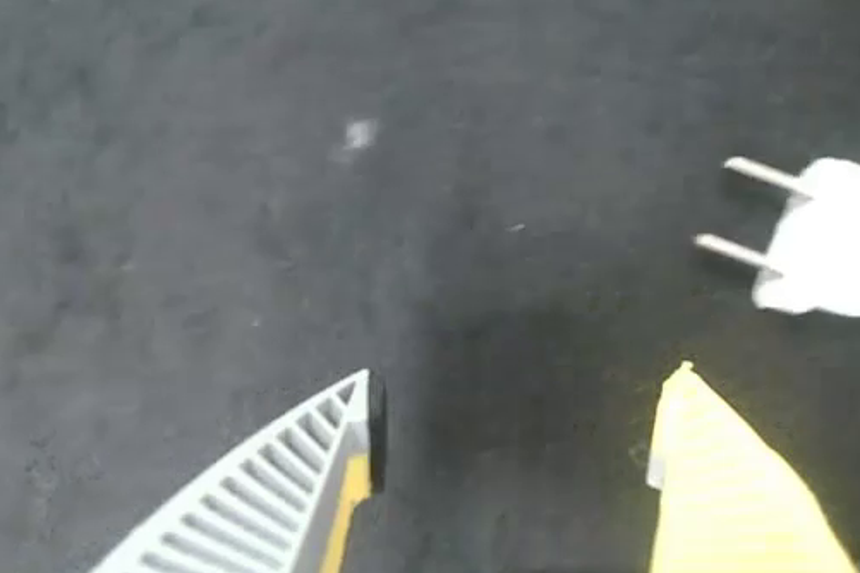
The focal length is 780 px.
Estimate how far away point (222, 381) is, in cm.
14.1
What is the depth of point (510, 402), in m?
0.137
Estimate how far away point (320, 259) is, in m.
0.137
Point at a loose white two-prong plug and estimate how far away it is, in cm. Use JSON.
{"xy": [843, 244], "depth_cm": 11.9}
